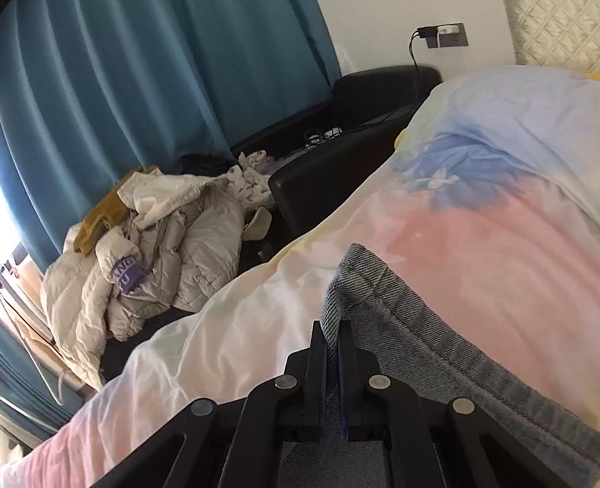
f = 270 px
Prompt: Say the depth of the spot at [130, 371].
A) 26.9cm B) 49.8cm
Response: A

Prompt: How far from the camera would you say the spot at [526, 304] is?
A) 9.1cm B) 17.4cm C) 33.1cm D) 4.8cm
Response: B

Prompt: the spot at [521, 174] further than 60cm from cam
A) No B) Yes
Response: A

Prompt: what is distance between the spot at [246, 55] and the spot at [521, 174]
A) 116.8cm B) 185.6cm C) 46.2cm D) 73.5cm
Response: A

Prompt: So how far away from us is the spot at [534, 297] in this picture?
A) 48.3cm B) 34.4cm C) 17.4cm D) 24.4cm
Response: C

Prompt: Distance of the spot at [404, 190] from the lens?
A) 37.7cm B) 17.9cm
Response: A

